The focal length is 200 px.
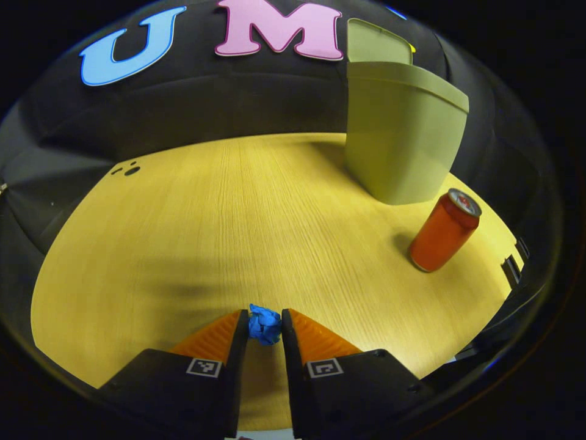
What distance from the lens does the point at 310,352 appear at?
0.241 feet

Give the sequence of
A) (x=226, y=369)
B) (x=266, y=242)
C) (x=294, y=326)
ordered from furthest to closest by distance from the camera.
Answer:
(x=266, y=242) → (x=294, y=326) → (x=226, y=369)

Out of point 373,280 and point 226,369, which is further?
point 373,280

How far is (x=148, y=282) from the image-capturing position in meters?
0.174

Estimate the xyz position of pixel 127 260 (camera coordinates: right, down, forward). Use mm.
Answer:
(-224, 62, 192)

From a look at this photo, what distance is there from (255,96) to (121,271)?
1.783 ft

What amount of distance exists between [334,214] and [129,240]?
0.321 meters

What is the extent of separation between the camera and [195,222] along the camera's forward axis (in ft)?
0.850

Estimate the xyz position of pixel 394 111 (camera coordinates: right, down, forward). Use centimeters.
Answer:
(16.1, -18.2, 22.1)

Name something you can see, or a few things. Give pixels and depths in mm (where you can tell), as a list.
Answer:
- orange pop can (442, 231)
- green garbage bin (400, 131): 235 mm
- blue crumpled paper (264, 324): 114 mm

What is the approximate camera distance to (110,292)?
14.8 centimetres

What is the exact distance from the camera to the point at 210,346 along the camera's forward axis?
0.233ft

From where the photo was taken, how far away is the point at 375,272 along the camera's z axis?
0.703 ft

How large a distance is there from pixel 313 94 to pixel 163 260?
555 mm

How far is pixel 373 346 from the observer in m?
0.143

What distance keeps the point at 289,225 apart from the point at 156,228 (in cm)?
20.1

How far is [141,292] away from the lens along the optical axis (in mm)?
162

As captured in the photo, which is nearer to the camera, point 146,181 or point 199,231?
point 199,231
